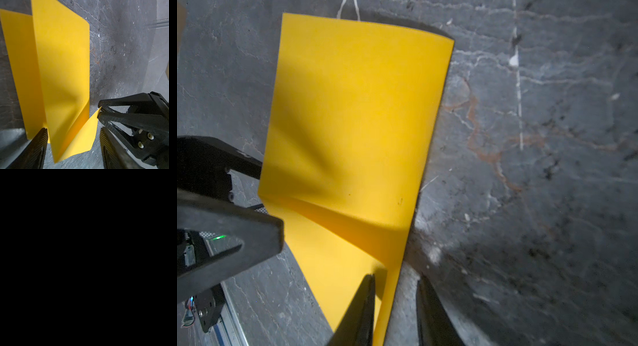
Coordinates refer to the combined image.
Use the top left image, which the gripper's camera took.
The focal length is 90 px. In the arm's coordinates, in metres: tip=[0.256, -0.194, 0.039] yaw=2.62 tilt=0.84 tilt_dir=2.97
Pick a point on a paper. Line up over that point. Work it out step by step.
Paper: pixel (60, 65)
Going straight down, the gripper lands at: (57, 123)
Gap right in the image ≈ 0.004 m
Gap up in the image ≈ 0.063 m
Image right, in the arm's axes = (cos(yaw), sin(yaw)) = (cos(2.62), sin(2.62)) = (-0.867, 0.498)
Image up, in the arm's axes = (-sin(yaw), cos(yaw)) = (-0.498, -0.867)
Move = gap right · image right + gap up · image up = 0.004 · (-0.867, 0.498) + 0.063 · (-0.498, -0.867) = (-0.035, -0.053) m
New position = tip + move = (0.256, -0.194) + (-0.035, -0.053) = (0.221, -0.247) m
Distance to move = √((-0.035)² + (-0.053)²) = 0.064 m
Lined up before the move (within 0.02 m)? 0.064 ≥ 0.02, so no
